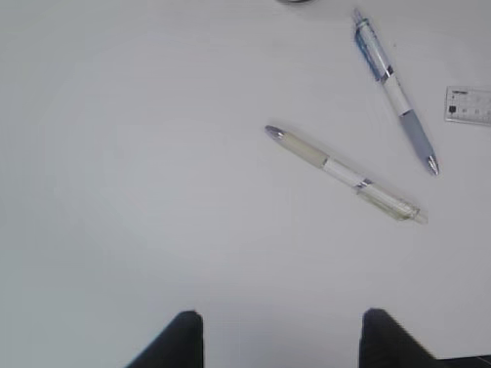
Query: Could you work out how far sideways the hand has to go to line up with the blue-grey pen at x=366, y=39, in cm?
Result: 7.1 centimetres right
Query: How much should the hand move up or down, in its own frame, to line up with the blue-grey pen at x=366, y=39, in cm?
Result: 6.8 centimetres up
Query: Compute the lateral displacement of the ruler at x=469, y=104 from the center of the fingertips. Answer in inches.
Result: 6.2 inches right
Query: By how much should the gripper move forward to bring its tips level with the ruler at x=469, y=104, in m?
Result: 0.305 metres
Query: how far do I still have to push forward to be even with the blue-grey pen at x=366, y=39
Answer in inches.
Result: 12.3 inches
